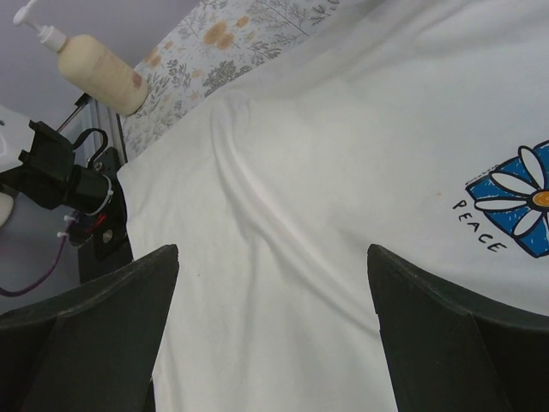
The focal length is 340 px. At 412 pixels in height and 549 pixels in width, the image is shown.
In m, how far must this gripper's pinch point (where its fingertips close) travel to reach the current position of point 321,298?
0.152

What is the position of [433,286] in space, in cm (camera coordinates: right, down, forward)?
(4.5, 2.2, 9.6)

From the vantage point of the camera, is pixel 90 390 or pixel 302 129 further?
pixel 302 129

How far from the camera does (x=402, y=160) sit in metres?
0.294

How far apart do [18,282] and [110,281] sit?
2.092 feet

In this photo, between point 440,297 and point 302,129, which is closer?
point 440,297

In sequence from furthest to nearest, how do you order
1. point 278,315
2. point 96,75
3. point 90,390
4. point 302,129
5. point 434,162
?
1. point 96,75
2. point 302,129
3. point 278,315
4. point 434,162
5. point 90,390

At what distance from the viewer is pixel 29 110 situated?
2.249 feet

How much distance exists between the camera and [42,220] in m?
0.619

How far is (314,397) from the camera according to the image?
259 mm

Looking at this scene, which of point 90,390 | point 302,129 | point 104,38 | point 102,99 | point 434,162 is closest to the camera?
point 90,390

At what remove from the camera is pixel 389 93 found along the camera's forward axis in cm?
32.6

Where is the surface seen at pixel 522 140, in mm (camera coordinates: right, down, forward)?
(186, -52, 250)

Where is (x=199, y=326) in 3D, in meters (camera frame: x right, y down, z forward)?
(-0.077, 0.119, 0.343)

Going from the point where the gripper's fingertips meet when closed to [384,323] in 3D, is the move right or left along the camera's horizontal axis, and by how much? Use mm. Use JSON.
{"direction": "right", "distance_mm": 42}

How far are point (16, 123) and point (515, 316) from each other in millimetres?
486

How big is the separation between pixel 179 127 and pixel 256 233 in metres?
0.237

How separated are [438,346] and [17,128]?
471mm

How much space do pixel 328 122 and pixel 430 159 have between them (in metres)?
0.114

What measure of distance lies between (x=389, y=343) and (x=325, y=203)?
20.4 centimetres

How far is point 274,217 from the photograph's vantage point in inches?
13.32

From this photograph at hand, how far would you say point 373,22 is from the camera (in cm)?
36.9

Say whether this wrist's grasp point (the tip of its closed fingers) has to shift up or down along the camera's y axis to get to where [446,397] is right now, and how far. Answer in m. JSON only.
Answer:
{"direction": "down", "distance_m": 0.026}

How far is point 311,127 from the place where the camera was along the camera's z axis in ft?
1.180

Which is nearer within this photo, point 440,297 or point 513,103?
point 440,297

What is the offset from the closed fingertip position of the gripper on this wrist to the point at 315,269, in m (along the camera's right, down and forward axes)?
(0.037, 0.033, 0.147)

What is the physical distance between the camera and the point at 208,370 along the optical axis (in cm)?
31.8
